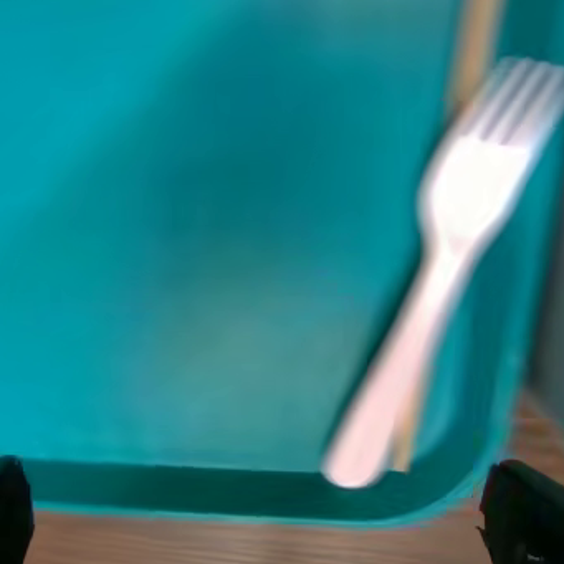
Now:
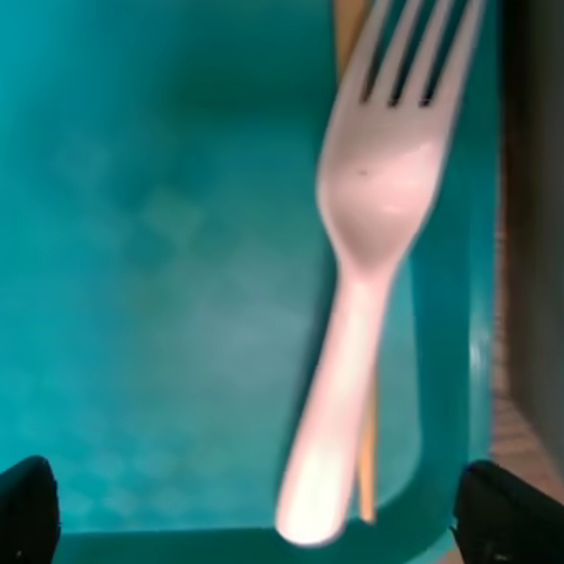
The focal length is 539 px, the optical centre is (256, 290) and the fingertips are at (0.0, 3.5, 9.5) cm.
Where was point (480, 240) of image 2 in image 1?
[525, 272]
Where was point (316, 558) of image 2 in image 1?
[349, 499]
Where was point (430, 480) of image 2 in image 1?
[456, 440]
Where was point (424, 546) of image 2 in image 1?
[444, 492]
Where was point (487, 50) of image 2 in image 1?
[560, 133]
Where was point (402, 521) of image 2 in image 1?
[429, 473]
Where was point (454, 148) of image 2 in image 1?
[527, 177]
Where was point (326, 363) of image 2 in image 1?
[396, 332]
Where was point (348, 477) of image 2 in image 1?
[392, 435]
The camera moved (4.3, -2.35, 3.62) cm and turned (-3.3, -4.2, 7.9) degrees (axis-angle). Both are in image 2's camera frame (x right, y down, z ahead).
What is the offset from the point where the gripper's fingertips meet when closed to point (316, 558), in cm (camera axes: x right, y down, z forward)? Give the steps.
Match in image 1: (349, 499)
Lens distortion: small
With the camera's turn undone = (349, 499) rotated by (3.3, 4.2, -7.9) degrees = (414, 450)
Disparity in y = 450 - 558 = -108 px
Pixels from centre = 450 - 290 = 160 px
Depth = (focal length * move down - pixels from centre * move ahead) / disparity = (539 * (-2.35) - 160 * 3.62) / (-108) = (-1266.65 - 579.2) / (-108) = -1845.85 / (-108) = 17.1 cm
Right of the camera = (x - centre x) * depth / focal length = (316 - 256) * 17.1 / 539 = 1.9 cm
Down from the camera = (y - centre y) * depth / focal length = (558 - 290) * 17.1 / 539 = 8.5 cm
From the fingertips = (right, down, depth) - fingertips = (1.9, 8.5, 17.1) - (0.0, 3.5, 9.5) = (1.9, 5.0, 7.6) cm
Between the fingers? no
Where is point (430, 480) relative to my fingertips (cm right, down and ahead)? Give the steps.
Match in image 1: (456, 440)
Lens distortion: small
With the camera's turn undone = (456, 440) rotated by (3.3, 4.2, -7.9) degrees = (516, 379)
Disparity in y = 379 - 480 = -101 px
Pixels from centre = 379 - 290 = 89 px
Depth = (focal length * move down - pixels from centre * move ahead) / disparity = (539 * (-2.35) - 89 * 3.62) / (-101) = (-1266.65 - 322.18) / (-101) = -1588.83 / (-101) = 15.7 cm
Right of the camera = (x - centre x) * depth / focal length = (430 - 256) * 15.7 / 539 = 5.1 cm
Down from the camera = (y - centre y) * depth / focal length = (480 - 290) * 15.7 / 539 = 5.5 cm
From the fingertips = (right, down, depth) - fingertips = (5.1, 5.5, 15.7) - (0.0, 3.5, 9.5) = (5.1, 2.0, 6.2) cm
Between the fingers? no
